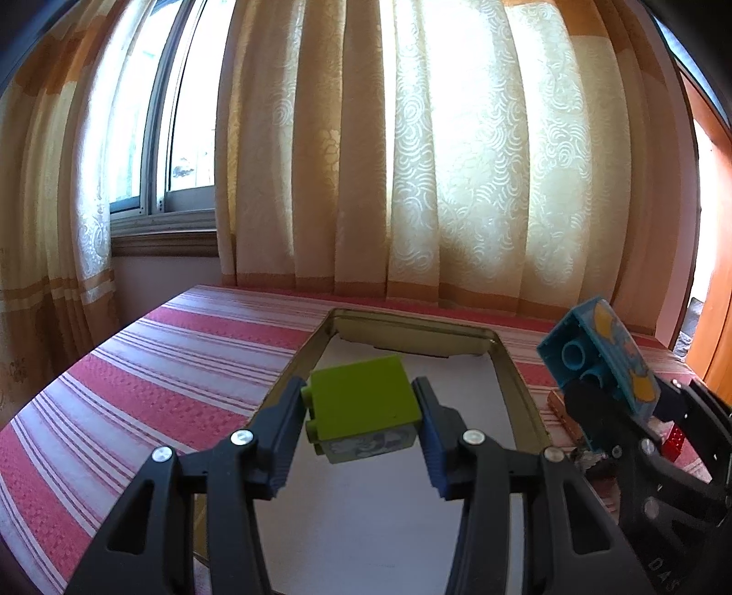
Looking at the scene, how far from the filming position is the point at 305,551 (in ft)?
0.373

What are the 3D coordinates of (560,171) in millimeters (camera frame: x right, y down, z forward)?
(362, -252, 353)

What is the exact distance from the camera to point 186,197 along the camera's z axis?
625 mm

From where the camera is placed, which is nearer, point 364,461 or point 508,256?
point 364,461

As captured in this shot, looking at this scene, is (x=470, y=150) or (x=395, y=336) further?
(x=470, y=150)

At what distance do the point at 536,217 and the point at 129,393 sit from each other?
65.9 centimetres

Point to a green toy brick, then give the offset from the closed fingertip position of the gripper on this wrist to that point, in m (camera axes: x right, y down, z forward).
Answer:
[364, 403], offset (0.003, -0.002, -0.032)

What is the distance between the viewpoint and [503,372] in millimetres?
254

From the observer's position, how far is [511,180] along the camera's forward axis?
36.6 centimetres

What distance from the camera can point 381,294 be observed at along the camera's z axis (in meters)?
0.497

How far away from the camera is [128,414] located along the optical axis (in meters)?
0.186

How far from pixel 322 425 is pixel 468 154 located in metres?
0.476

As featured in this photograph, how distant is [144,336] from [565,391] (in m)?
0.453

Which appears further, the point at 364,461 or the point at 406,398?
the point at 364,461

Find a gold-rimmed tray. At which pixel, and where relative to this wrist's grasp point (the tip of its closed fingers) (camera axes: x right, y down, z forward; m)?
[517,389], offset (0.143, 0.033, 0.083)

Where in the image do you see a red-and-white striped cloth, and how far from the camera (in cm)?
[151,380], 23.6 cm

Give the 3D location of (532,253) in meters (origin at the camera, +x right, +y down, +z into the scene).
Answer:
(0.327, -0.113, 0.443)

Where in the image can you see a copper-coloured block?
(561, 412)

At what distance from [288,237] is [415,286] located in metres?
0.238

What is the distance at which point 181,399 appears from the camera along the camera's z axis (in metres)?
0.223

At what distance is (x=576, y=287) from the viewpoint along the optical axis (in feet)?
1.420
